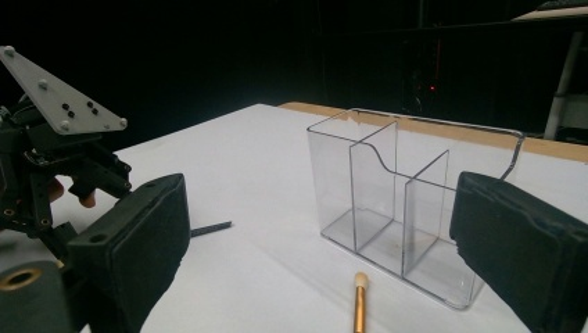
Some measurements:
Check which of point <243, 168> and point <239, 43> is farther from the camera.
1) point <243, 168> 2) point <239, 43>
2)
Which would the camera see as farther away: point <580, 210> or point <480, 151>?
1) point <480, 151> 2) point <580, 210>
2)
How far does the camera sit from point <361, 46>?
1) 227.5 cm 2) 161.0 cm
2)
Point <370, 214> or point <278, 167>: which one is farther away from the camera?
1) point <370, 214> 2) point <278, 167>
2)
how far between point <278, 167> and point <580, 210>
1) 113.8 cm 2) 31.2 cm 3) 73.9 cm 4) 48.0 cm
2)
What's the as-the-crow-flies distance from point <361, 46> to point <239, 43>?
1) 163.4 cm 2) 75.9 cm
2)
